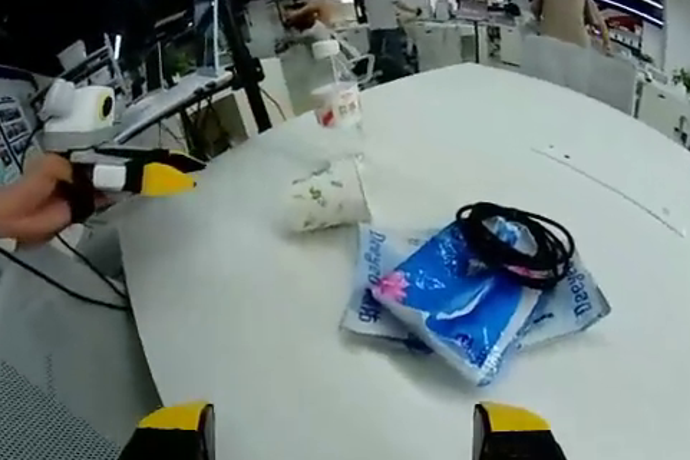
Would pushing the paper cup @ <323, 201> away from the blue packet @ <462, 308> send it rightward in this image?
no

If a flashlight at the blue packet @ <462, 308> were aimed straight at the paper cup, which way across the photo would its beam point, right or left?
left

If the image is read out row by row starting from the top, is the paper cup reached before the blue packet @ <462, 308>?
yes

